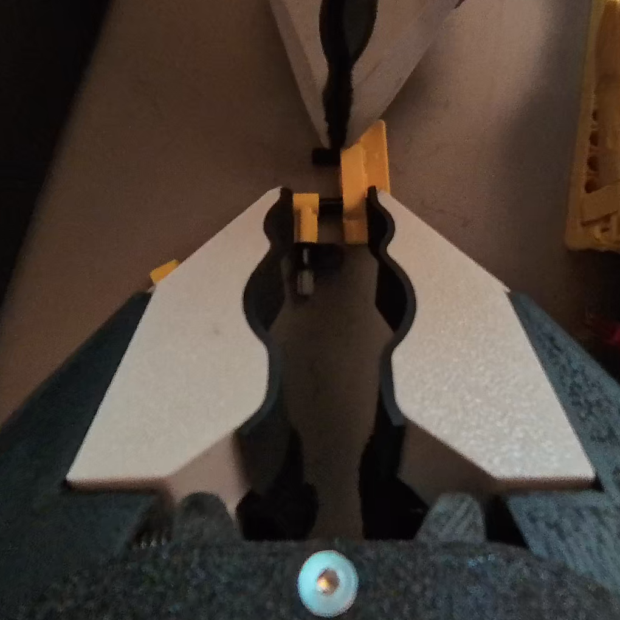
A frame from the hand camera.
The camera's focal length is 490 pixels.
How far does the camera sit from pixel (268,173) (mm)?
Roughly 153 mm from the viewpoint.
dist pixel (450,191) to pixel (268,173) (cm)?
Somewhere around 5.9 cm.
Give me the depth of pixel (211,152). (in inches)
Looks like 6.0 in.
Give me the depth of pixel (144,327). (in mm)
Close to 89 mm.
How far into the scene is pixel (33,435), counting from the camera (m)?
I'd estimate 0.074 m.
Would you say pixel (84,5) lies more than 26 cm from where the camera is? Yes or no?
No.
